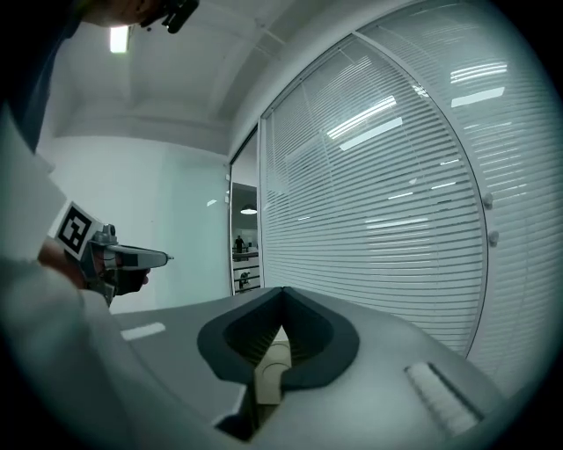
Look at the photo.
The distance between the lens and the point at (x=303, y=233) is 688 mm.
As far as I can tell, the point at (x=168, y=284) is 1108 mm from the camera.
The distance of the point at (x=208, y=242) from the point at (x=276, y=269) is about 1098 mm.
